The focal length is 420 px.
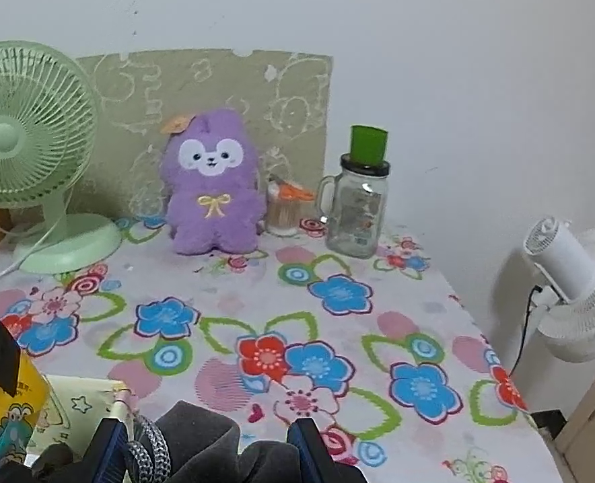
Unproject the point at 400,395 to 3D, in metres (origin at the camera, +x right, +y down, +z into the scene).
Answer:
(0.105, 0.143, 0.375)

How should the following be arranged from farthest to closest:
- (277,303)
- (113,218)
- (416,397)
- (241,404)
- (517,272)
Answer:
(517,272)
(113,218)
(277,303)
(416,397)
(241,404)

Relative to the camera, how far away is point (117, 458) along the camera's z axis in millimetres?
87

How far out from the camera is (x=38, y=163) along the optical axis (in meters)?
0.405

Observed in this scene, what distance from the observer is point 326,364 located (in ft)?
1.323

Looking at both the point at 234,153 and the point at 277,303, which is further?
the point at 234,153

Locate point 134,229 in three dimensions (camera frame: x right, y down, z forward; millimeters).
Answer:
(-260, -25, 635)

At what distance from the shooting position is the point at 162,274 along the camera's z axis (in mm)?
519

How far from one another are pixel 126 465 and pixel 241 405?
265 millimetres

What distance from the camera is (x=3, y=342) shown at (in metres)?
0.106

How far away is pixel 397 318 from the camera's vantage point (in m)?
0.490

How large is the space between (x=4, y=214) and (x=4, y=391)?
2.196 ft

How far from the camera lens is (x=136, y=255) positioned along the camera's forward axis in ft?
1.829

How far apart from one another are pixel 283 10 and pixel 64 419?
2.012 ft

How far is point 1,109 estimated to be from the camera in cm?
35.9

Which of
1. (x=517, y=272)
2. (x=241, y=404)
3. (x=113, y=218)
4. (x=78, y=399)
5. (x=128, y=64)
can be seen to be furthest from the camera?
(x=517, y=272)

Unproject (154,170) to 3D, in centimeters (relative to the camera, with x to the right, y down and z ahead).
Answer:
(-23.0, -12.4, 65.5)

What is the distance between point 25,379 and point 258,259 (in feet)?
1.532

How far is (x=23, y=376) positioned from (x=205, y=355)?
28.8cm

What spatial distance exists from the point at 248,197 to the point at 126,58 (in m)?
0.294

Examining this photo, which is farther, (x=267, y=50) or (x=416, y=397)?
(x=267, y=50)

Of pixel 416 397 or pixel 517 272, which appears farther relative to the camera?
pixel 517 272

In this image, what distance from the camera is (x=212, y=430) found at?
10.1 centimetres
